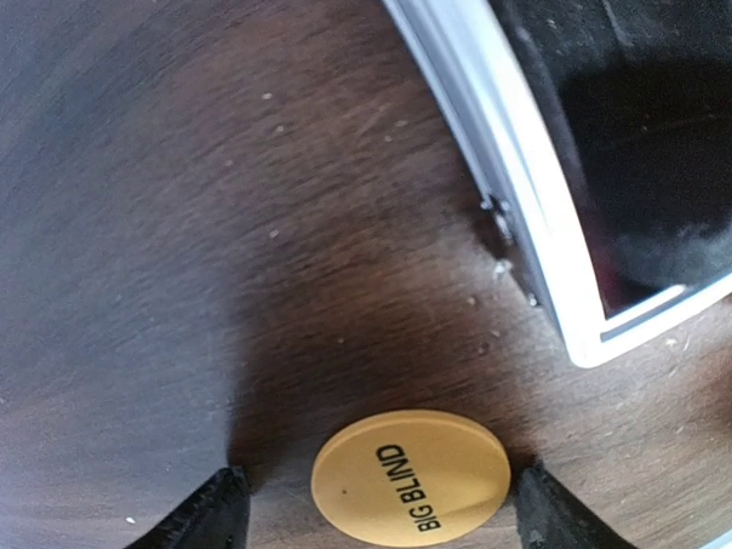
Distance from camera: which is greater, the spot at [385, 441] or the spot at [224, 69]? spot at [385, 441]
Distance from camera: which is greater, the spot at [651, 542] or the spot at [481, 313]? spot at [651, 542]
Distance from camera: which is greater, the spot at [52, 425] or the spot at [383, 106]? spot at [52, 425]
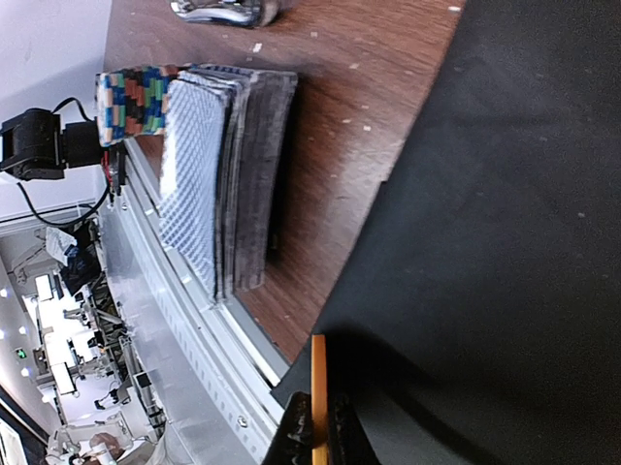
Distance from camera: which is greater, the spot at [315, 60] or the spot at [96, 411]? spot at [96, 411]
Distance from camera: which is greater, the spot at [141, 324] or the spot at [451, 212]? spot at [141, 324]
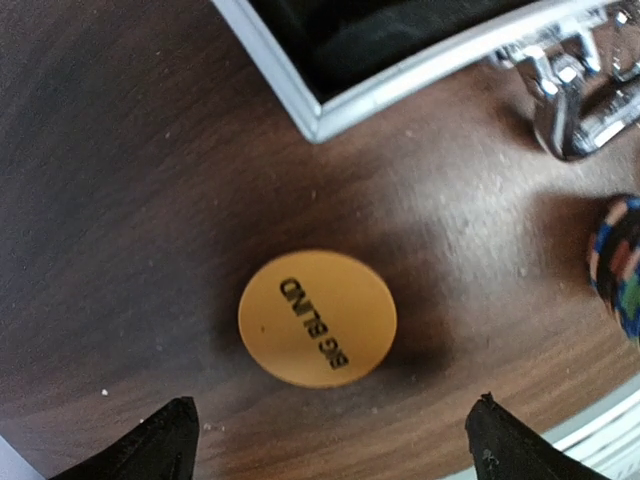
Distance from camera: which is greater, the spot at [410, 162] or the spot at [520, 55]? spot at [410, 162]
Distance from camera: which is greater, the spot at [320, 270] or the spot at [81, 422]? spot at [81, 422]
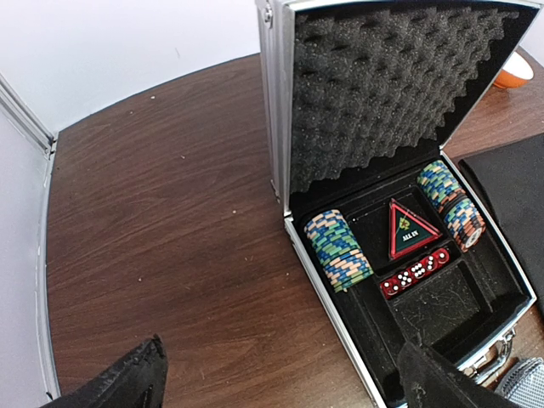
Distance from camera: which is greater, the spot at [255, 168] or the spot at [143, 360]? spot at [255, 168]
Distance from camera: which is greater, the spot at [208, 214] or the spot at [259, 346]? spot at [208, 214]
